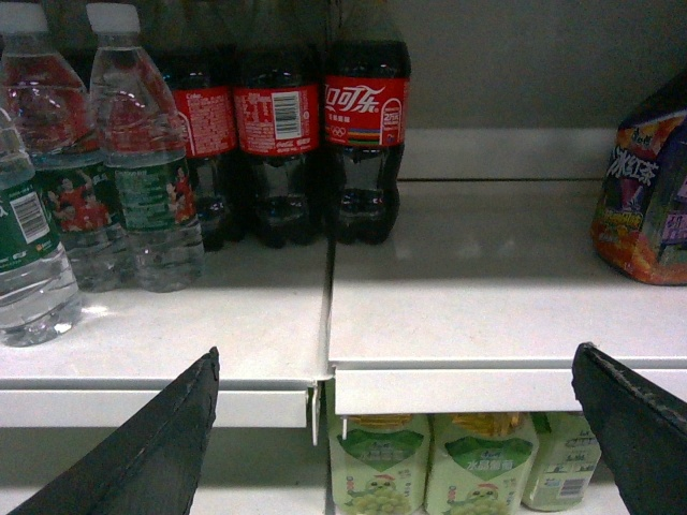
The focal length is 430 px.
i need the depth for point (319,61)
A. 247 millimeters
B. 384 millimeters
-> B
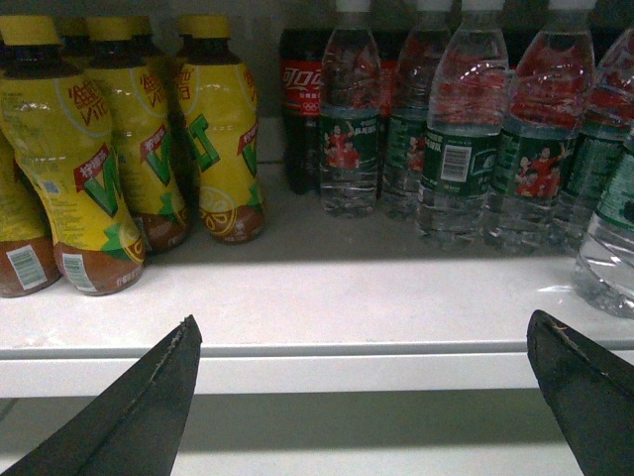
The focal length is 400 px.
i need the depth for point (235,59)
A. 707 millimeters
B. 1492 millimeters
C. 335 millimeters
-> C
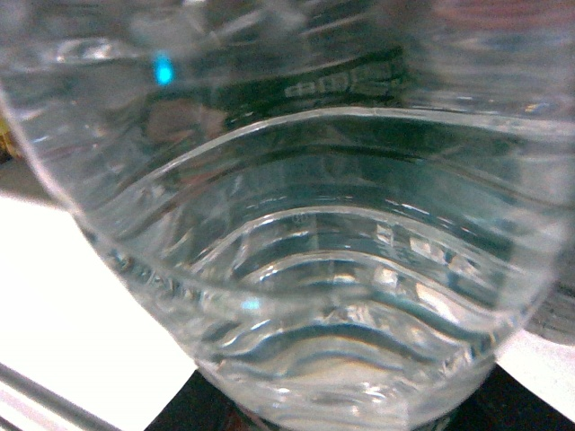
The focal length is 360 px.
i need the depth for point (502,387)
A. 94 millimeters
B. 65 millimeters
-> B
